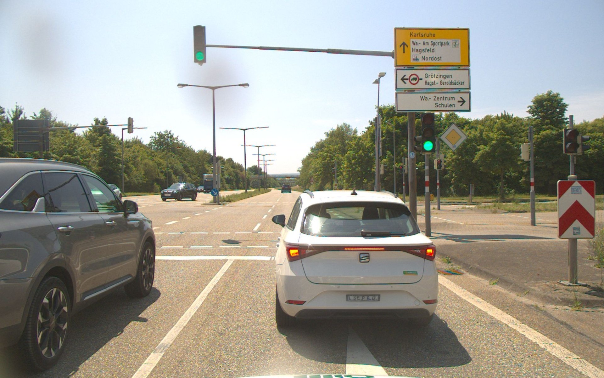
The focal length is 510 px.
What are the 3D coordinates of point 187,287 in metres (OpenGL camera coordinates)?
(-1.79, -1.44, -7.59)

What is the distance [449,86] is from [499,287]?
10.7 m

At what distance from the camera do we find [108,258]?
5.42m

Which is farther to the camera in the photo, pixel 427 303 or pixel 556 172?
pixel 556 172

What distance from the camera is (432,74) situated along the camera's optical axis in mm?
17004

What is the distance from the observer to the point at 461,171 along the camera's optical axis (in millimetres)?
57377

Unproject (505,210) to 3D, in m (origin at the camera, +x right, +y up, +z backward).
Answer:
(10.86, -1.26, -27.78)

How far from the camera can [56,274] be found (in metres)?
4.54

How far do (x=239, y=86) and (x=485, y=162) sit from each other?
29.5 meters

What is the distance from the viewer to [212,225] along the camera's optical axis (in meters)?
19.0

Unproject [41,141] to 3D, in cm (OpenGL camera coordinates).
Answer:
(-2079, 331, -3983)

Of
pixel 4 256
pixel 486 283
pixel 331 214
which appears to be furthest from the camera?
pixel 486 283

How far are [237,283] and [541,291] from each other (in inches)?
173

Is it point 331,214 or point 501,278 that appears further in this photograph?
point 501,278

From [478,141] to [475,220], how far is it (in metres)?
38.2

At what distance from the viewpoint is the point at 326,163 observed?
7190 centimetres

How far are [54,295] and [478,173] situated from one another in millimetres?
55743

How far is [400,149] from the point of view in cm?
5938

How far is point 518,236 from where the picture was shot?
14.5 metres

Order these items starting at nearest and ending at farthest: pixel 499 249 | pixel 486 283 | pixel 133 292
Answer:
pixel 133 292 → pixel 486 283 → pixel 499 249

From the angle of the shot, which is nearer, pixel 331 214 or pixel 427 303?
pixel 427 303

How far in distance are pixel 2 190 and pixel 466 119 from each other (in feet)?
221

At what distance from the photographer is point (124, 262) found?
5.92 metres
